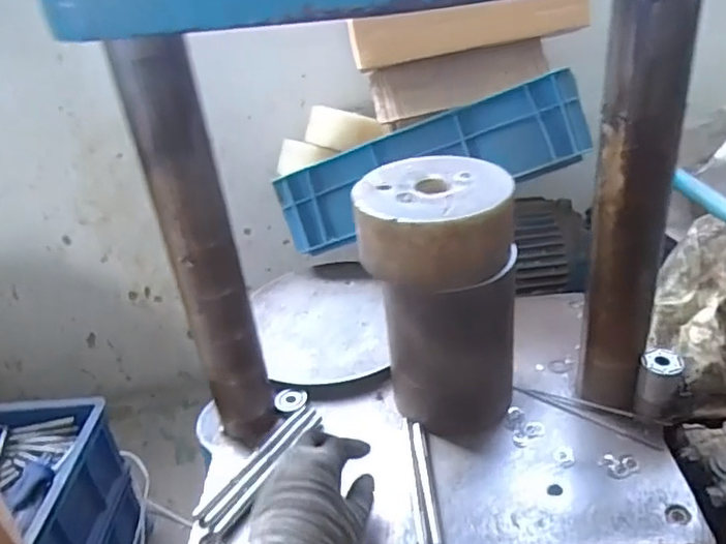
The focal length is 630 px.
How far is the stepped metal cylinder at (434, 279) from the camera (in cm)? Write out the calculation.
Edges: (431, 156), (445, 435)
Real span ≈ 28.8 cm
Span in pixels = √((445 - 431)² + (435 - 156)²) = 279 px
Depth = focal length · real span / span in pixels = 630 · 28.8 / 279 = 65.0 cm
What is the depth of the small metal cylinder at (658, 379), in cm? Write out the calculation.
Edges: (665, 348), (653, 419)
Real span ≈ 7.2 cm
Span in pixels = √((665 - 653)² + (419 - 348)²) = 72 px
Depth = focal length · real span / span in pixels = 630 · 7.2 / 72 = 63.0 cm
